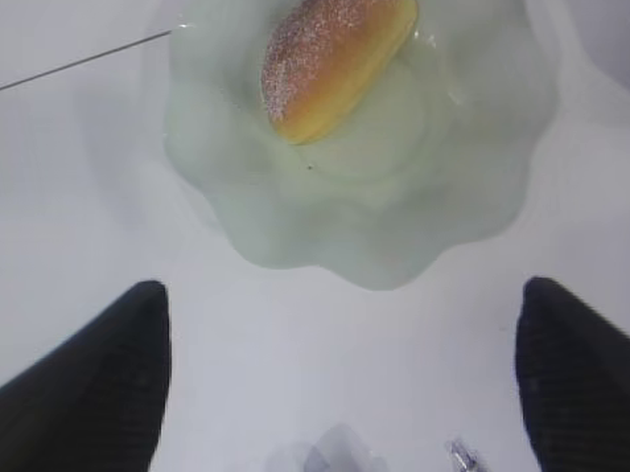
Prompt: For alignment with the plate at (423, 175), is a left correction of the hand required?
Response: no

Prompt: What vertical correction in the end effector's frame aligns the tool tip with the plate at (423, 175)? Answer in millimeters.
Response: 84 down

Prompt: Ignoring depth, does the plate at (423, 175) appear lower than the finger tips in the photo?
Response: no

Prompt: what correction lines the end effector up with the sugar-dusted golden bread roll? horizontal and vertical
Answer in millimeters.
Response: 2 left; 1 up

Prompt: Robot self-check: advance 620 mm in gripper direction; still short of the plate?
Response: no

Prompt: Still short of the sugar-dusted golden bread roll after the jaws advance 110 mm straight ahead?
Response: yes

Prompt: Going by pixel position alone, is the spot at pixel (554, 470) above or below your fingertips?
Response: below

